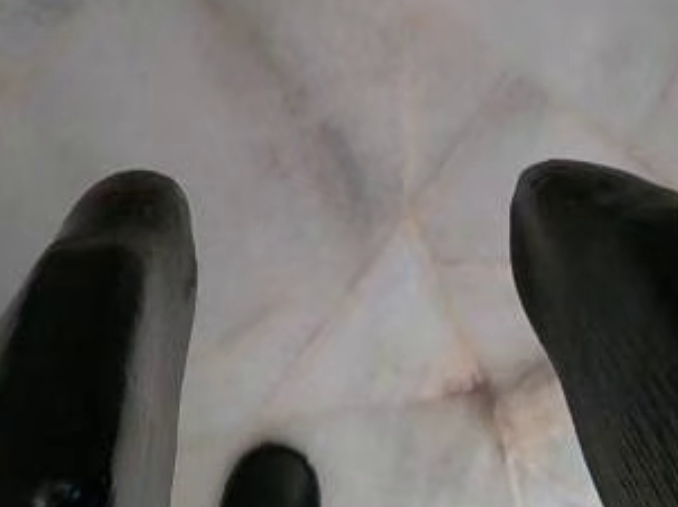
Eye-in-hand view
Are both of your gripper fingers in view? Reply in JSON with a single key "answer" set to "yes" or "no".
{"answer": "yes"}
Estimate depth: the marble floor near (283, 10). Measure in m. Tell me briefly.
Roughly 0.691 metres.
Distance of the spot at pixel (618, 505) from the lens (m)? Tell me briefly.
Close to 0.087 metres.
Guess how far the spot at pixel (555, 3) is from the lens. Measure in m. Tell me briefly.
Around 0.703 metres.
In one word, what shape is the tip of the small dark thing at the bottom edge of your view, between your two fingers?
Rounded
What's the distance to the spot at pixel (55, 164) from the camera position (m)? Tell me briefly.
The depth is 0.671 metres.
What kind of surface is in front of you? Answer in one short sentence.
It is a pale, marble-like surface with pinkish and grey veins.
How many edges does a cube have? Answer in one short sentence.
A cube has twelve edges.
